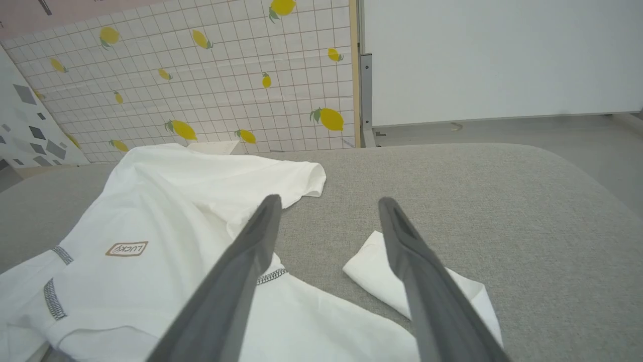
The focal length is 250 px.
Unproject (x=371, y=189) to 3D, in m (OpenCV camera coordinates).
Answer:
(0.065, 0.012, 0.317)

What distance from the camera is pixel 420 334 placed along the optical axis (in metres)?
0.066

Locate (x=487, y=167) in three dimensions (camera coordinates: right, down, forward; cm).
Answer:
(22.9, -1.7, 33.8)

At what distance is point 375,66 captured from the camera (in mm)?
945

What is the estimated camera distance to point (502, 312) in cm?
19.0

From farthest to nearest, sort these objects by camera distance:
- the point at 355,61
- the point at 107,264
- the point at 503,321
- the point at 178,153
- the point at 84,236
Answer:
the point at 355,61 > the point at 178,153 > the point at 84,236 > the point at 107,264 > the point at 503,321

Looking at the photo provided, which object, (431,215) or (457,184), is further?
(457,184)

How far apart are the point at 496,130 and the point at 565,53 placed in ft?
1.163

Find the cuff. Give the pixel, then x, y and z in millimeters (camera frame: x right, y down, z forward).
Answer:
[381,271], at (53, 81, 217)

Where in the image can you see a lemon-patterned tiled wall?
(226,90)

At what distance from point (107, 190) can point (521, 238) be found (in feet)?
1.809

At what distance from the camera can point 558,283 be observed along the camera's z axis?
203 millimetres

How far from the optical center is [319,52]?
762 millimetres

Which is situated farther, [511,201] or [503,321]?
[511,201]

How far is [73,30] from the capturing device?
772mm

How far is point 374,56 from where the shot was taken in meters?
0.923

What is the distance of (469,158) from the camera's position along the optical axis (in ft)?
1.192

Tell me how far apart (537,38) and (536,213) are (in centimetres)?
94.5

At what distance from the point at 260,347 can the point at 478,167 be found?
0.341 metres
